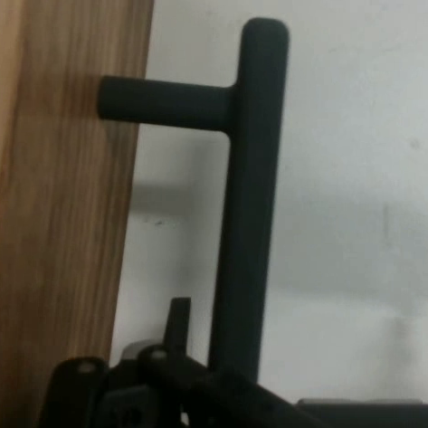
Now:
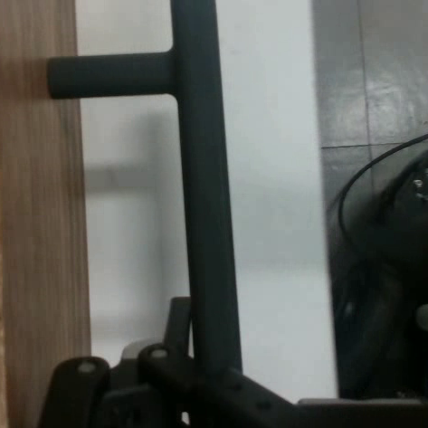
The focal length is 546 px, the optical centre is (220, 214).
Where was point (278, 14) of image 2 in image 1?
out of view
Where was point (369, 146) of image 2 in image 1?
out of view
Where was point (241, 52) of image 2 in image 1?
out of view
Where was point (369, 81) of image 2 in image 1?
out of view
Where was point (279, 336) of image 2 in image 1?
out of view
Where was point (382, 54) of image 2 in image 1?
out of view
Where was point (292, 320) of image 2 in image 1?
out of view
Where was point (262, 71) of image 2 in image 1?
out of view
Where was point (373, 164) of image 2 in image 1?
out of view
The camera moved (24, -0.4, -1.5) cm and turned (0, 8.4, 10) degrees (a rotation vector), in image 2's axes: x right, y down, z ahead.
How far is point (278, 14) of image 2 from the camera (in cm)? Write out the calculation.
In image 1: out of view, so can't triangulate
Depth by eye ~ 27.0 cm
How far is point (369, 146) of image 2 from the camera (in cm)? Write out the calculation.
In image 1: out of view, so can't triangulate
Depth by eye ~ 100.0 cm
